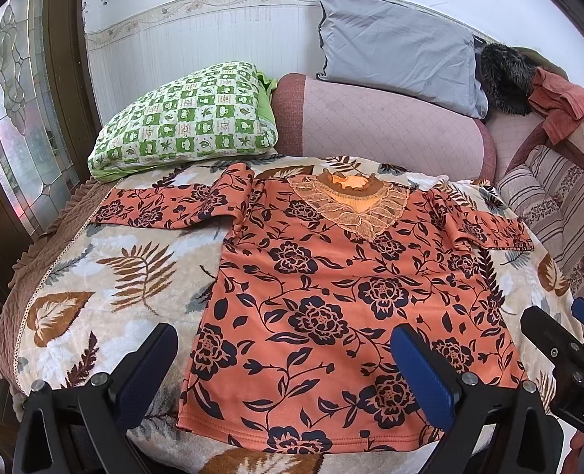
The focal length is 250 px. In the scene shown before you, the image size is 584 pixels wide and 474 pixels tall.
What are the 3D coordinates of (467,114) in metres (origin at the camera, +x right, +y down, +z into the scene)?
(0.639, -0.458, 0.672)

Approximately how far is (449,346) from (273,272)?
0.917ft

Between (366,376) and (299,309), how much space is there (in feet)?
0.401

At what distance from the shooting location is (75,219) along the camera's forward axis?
0.448 m

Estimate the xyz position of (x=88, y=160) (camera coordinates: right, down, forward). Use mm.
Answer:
(-536, -215, 484)

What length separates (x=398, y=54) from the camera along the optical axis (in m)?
0.607

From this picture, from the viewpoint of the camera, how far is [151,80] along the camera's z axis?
0.812m

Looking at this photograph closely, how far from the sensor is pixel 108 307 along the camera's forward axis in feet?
0.969

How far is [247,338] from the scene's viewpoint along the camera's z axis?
282 mm

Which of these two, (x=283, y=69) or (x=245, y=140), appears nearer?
(x=245, y=140)

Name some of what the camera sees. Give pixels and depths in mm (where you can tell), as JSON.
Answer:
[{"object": "glass door", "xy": [8, 106]}, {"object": "leaf-print blanket", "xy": [111, 266], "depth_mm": 355}, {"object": "pink quilted bolster", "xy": [390, 123], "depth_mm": 652}, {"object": "green checked pillow", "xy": [189, 119], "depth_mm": 529}, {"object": "lace collar", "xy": [369, 223]}, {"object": "grey pillow", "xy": [397, 48]}]

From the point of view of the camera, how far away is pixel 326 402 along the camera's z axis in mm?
227

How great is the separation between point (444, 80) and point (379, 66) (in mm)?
240

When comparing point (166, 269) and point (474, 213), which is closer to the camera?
point (166, 269)

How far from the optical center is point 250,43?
0.731 m

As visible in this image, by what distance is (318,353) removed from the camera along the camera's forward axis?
0.871 feet

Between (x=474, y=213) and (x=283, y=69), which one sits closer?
(x=474, y=213)

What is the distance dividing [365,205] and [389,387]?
370 millimetres
